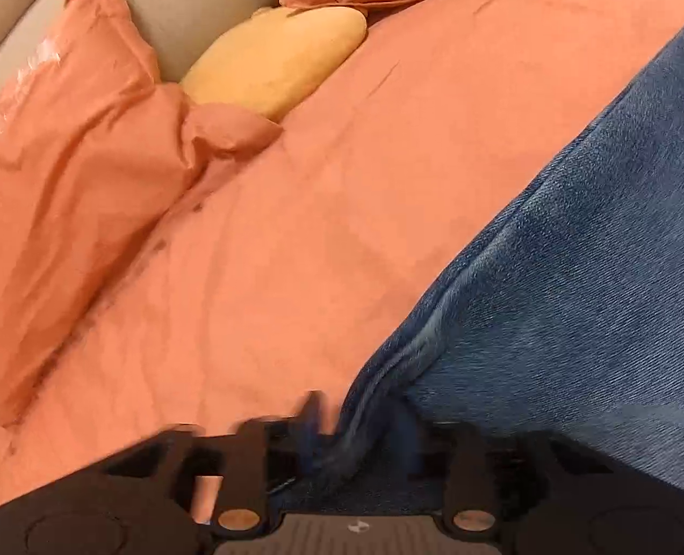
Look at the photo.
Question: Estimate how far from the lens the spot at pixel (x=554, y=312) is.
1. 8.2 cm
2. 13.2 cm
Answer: 2. 13.2 cm

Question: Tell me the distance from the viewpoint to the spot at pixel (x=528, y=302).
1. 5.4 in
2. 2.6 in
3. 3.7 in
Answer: 1. 5.4 in

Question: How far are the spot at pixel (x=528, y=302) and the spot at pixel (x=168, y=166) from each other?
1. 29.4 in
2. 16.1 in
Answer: 2. 16.1 in

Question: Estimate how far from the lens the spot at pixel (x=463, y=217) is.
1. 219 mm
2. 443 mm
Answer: 1. 219 mm

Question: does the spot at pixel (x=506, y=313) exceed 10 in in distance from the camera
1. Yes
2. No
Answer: 2. No

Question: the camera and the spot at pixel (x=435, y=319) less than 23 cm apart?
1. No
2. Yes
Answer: 2. Yes

